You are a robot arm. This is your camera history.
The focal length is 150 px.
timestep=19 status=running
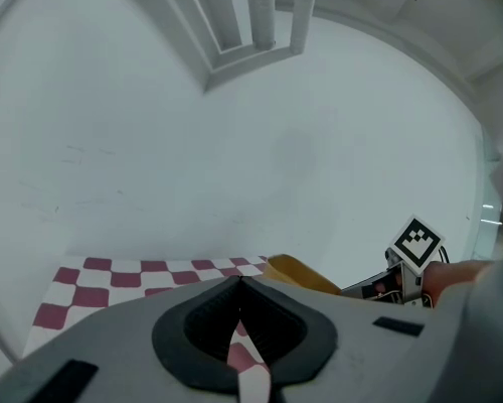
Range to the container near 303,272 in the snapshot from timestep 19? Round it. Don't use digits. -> Twenty-eight centimetres
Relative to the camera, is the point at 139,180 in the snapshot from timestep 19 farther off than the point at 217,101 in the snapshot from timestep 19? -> No
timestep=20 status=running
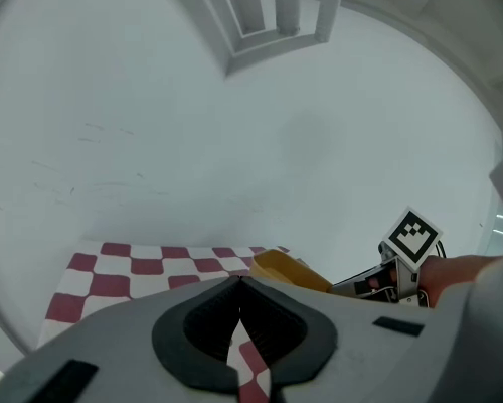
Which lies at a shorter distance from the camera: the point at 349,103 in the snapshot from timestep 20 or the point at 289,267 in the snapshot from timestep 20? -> The point at 289,267 in the snapshot from timestep 20
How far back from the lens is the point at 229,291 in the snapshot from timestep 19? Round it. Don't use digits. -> Nine centimetres
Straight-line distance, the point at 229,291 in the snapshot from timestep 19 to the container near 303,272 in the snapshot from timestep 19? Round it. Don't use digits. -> Twenty-four centimetres
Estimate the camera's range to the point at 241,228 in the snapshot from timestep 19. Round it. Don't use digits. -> Eighty centimetres
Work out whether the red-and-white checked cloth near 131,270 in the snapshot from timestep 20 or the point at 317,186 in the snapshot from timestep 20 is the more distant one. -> The point at 317,186 in the snapshot from timestep 20
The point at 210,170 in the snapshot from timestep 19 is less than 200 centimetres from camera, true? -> Yes
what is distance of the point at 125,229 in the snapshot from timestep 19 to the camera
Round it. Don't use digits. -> Forty-nine centimetres
